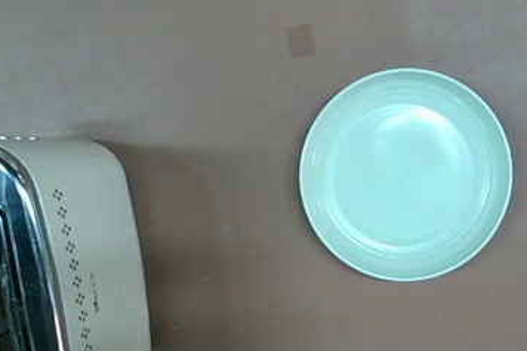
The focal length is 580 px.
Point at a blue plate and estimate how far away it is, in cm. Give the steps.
Pixel: (406, 171)
Edge pixels: (299, 174), (511, 174)
Apparent size = 511 - 299 = 212 px
True size ~ 20.1 cm
Depth = focal length * true size / apparent size = 580 * 20.1 / 212 = 55.0 cm
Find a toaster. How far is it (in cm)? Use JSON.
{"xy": [21, 222], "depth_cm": 38.6}
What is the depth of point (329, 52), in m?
0.551
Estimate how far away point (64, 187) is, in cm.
43.1
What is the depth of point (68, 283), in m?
0.415
